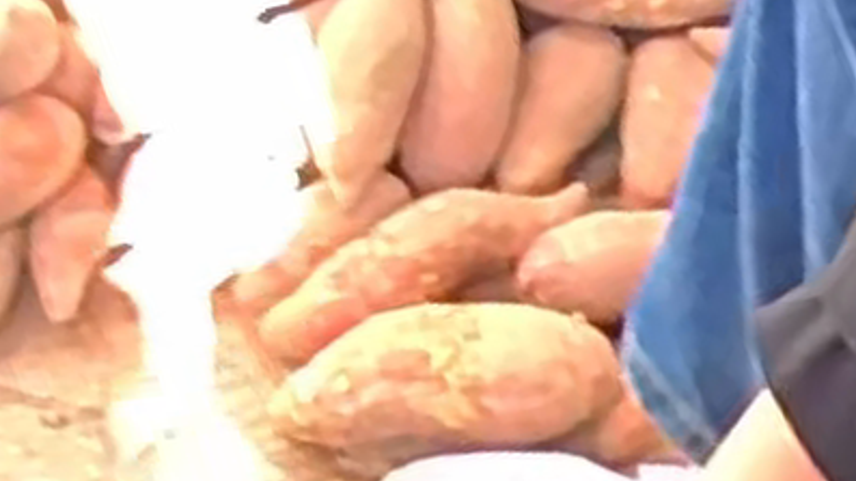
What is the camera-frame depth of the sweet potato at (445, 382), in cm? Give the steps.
Edge pixels: (269, 404), (620, 371)
Actual span parallel to the image plane ≈ 16.0 cm
Apparent span = √((620 − 269)² + (404 − 371)²) = 353 px
Focal length ≈ 1710 px
Depth = focal length × actual span / apparent span = 1710 × 16.0 / 353 = 77.5 cm
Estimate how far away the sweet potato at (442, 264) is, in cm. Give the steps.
Edge pixels: (264, 348), (581, 184)
Actual span parallel to the image plane ≈ 17.4 cm
Apparent span = √((581 − 264)² + (348 − 184)²) = 357 px
Depth = focal length × actual span / apparent span = 1710 × 17.4 / 357 = 83.3 cm
